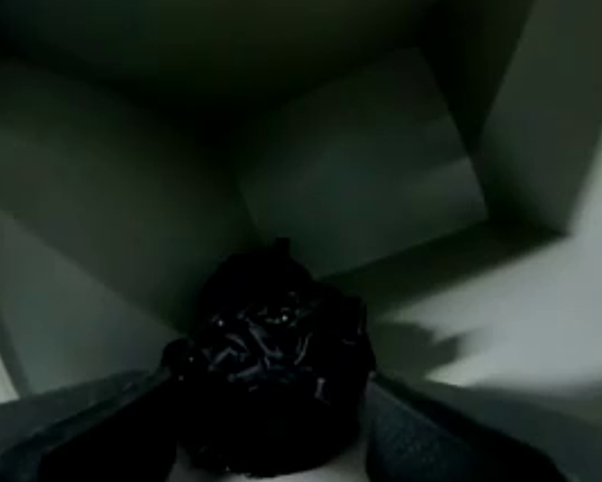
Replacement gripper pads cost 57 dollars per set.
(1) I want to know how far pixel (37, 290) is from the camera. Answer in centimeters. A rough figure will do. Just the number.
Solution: 11
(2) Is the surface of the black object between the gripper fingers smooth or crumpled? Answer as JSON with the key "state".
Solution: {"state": "crumpled"}
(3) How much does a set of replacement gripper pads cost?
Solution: 57 dollars
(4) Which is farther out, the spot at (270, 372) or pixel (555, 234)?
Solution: pixel (555, 234)
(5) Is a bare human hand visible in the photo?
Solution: No, there is no bare human hand in view.
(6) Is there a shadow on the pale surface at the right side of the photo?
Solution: Yes, there is.
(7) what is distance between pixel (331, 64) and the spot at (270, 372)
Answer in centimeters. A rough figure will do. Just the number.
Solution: 34
